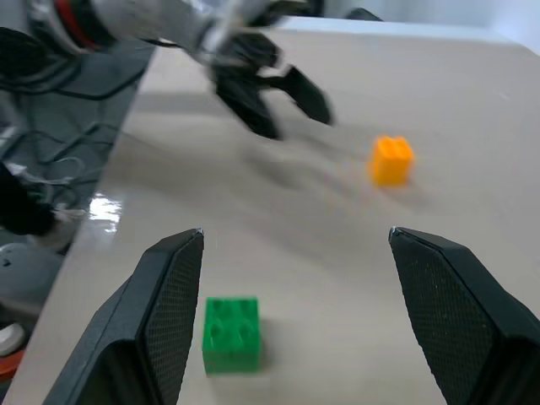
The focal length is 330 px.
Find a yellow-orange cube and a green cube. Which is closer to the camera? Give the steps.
Yellow-orange cube: at (391, 164), depth ≈ 32.0 cm
Green cube: at (231, 339), depth ≈ 17.4 cm
Compare the depths: 17.4 < 32.0
Answer: green cube
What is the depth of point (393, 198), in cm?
32.1
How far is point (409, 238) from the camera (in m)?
0.091
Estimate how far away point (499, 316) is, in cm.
6.0
